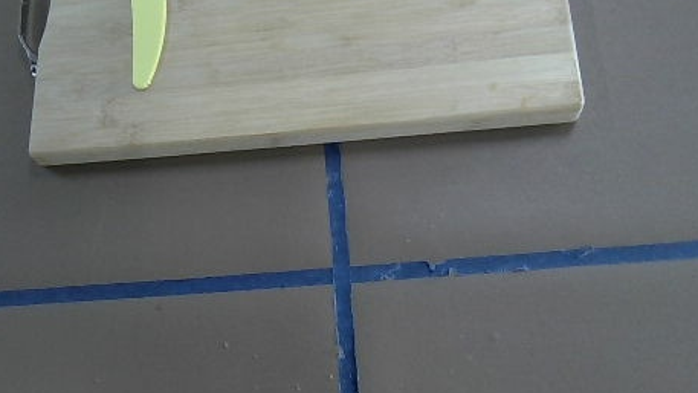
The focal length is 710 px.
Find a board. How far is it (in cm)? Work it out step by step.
Pixel: (274, 58)
Endpoints: (43, 38), (573, 38)
Size in pixels = 573 - 43 = 530 px
Physical size ~ 32.7 cm
Depth = focal length * physical size / size in pixels = 710 * 32.7 / 530 = 43.8 cm
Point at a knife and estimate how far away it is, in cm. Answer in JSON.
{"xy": [148, 3], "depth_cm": 45.0}
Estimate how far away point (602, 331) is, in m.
0.375
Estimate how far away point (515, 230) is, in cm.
39.7
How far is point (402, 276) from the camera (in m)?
0.399
